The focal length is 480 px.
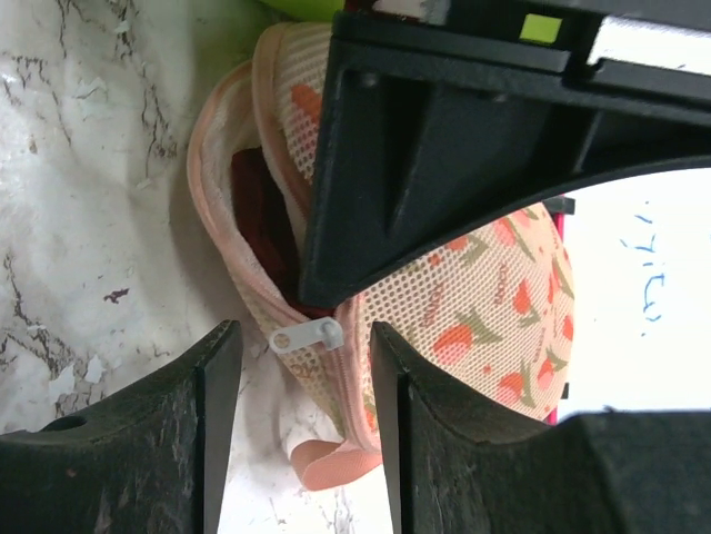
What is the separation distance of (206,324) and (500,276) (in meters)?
0.14

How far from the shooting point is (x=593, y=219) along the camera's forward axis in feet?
1.34

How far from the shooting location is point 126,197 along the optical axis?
0.17 m

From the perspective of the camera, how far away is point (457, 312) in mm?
219

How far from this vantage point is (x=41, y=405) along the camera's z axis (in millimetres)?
144

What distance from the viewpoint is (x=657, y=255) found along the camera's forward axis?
0.43m

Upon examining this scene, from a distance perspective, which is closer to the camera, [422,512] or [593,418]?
[593,418]

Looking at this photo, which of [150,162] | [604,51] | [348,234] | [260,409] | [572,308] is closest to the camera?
[604,51]

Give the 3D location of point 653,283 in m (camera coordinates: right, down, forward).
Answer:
(0.256, 0.014, 0.428)

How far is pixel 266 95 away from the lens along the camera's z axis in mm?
151

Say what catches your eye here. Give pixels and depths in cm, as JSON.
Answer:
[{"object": "bag", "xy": [473, 289], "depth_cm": 22.3}, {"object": "dark maroon bra", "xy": [257, 213], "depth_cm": 15.6}]

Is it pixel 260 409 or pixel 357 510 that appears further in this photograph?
pixel 357 510

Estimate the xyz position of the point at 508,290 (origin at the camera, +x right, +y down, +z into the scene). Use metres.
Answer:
(0.075, 0.012, 0.242)

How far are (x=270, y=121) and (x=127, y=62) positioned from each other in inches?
2.47

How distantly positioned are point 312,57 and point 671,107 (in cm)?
9.9

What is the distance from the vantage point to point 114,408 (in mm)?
77

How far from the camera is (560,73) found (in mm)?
104

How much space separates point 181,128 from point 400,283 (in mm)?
104
